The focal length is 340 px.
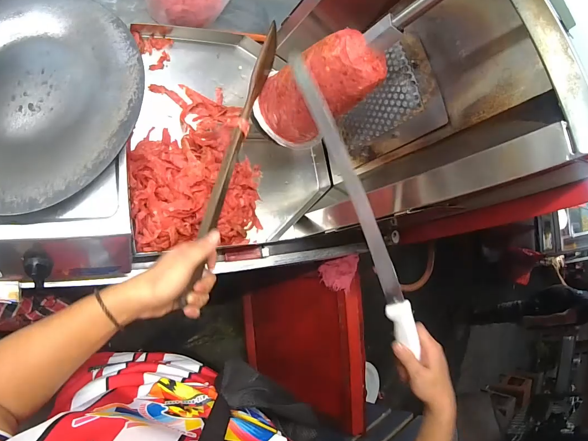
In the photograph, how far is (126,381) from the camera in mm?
370

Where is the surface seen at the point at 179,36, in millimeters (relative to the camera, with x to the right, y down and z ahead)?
(-215, -356, 561)

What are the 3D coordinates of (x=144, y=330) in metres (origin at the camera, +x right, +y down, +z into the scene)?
(-0.616, 0.476, 1.284)

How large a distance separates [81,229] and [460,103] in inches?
20.38

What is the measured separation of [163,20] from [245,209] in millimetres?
435

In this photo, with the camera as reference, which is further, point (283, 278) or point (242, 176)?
point (283, 278)

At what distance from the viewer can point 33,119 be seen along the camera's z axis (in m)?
0.32

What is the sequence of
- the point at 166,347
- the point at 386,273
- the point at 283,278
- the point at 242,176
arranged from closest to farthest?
the point at 386,273, the point at 242,176, the point at 283,278, the point at 166,347

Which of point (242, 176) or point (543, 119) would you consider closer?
point (543, 119)

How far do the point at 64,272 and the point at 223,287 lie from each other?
54.08 inches

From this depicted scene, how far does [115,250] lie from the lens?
528mm

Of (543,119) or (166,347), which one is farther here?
(166,347)

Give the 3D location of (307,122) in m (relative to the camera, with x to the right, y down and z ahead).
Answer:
(0.021, -0.137, 0.467)

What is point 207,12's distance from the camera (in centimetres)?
58.9

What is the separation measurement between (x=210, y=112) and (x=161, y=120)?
0.09 m

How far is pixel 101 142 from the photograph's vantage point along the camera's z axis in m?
0.35

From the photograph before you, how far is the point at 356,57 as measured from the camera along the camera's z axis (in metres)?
0.36

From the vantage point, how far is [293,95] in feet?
1.41

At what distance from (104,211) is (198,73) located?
0.33 metres

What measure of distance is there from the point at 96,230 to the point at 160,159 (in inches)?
5.98

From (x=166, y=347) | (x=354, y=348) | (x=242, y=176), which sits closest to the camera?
(x=242, y=176)

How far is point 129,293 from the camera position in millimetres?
328

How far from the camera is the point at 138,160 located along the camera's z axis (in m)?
0.48
